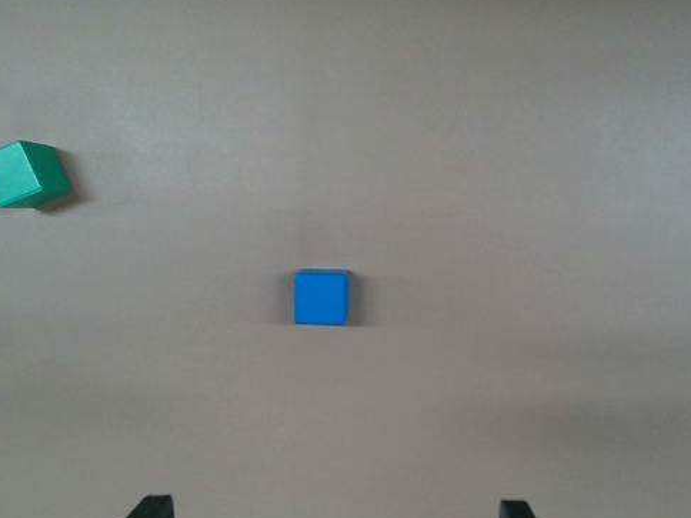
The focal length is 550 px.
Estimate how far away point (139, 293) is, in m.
0.583
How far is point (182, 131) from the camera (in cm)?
55.1
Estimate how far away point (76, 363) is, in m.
0.599
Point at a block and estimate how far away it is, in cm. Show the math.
Position in the image: (24, 174)
Endpoints: (11, 145), (37, 206)
Size in pixels = sqrt((37 - 11)**2 + (206 - 145)**2) = 66 px
True size ~ 6.3 cm
Distance = focal length * true size / size in pixels = 550 * 6.3 / 66 = 52.5 cm
